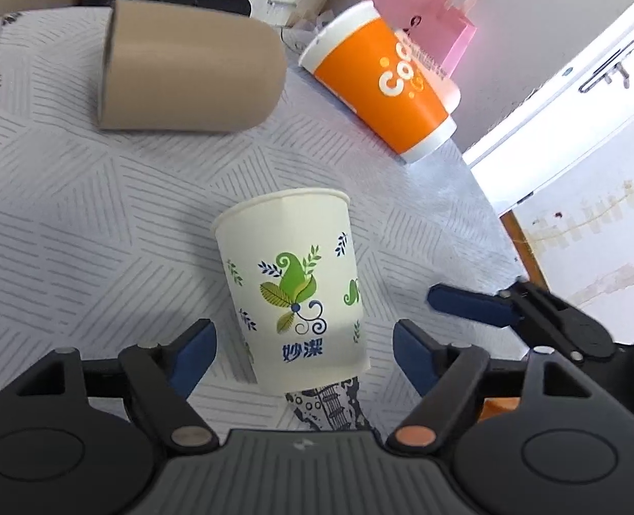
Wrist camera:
(1) Compared with the spot at (562, 278), is the spot at (510, 37) farther from the camera? Format: JSON
Solution: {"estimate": false}
(2) Is the spot at (373, 197) or is the spot at (349, 417) the farther one from the camera? Format: JSON
Solution: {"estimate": "spot at (373, 197)"}
(3) how far the spot at (14, 128) from the spot at (373, 197)
(in meters) Format: JSON
Solution: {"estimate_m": 0.256}
(4) Estimate the camera's range to the spot at (14, 128). (in meters) Format: JSON
Solution: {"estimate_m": 0.158}
(5) Pick the nearer of the spot at (67, 434) and the spot at (471, 41). Format: JSON
Solution: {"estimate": "spot at (67, 434)"}
